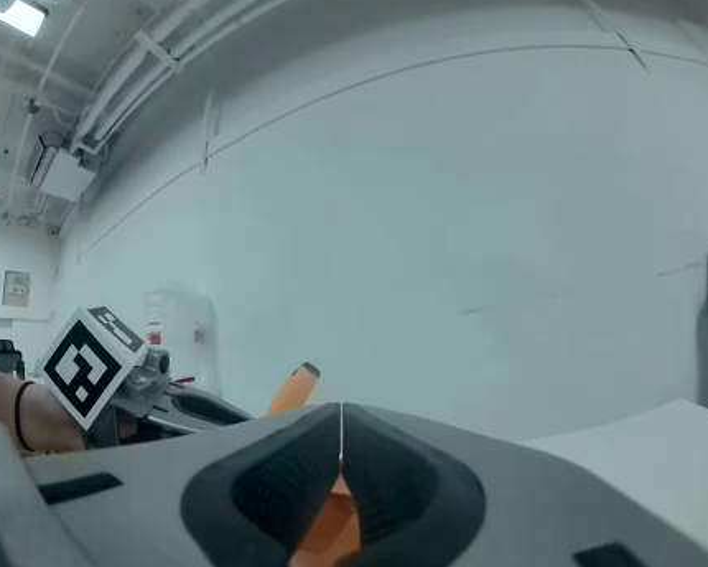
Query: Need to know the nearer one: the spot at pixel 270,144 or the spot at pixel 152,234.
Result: The spot at pixel 270,144, I think.
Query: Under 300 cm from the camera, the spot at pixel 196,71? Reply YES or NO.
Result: YES
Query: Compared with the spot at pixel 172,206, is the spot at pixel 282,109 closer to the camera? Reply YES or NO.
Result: YES
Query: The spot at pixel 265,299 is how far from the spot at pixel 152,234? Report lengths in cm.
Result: Close to 115.5 cm.
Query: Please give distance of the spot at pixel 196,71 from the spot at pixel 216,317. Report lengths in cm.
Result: 212.3 cm or so.
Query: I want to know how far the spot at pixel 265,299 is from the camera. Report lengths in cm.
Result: I'd estimate 100.2 cm.
